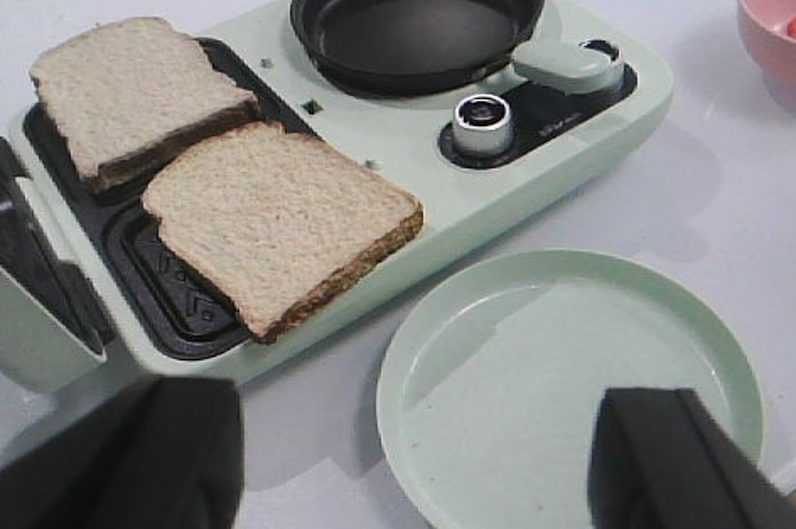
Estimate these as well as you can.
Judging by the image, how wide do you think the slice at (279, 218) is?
10cm
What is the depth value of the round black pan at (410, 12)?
57cm
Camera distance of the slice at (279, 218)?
43cm
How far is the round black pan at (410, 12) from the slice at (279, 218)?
22cm
